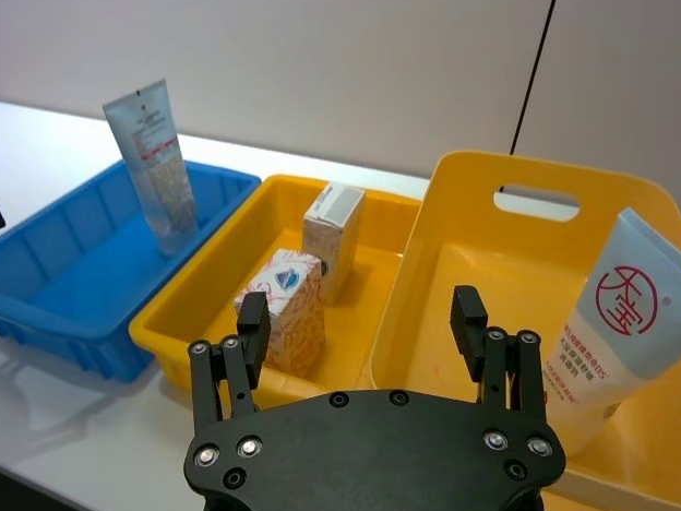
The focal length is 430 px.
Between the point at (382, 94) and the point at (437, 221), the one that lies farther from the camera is the point at (382, 94).
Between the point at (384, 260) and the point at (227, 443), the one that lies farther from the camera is the point at (384, 260).
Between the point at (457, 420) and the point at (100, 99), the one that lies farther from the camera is the point at (100, 99).
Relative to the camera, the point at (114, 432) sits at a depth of 324 millimetres.
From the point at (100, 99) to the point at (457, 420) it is 807 millimetres.
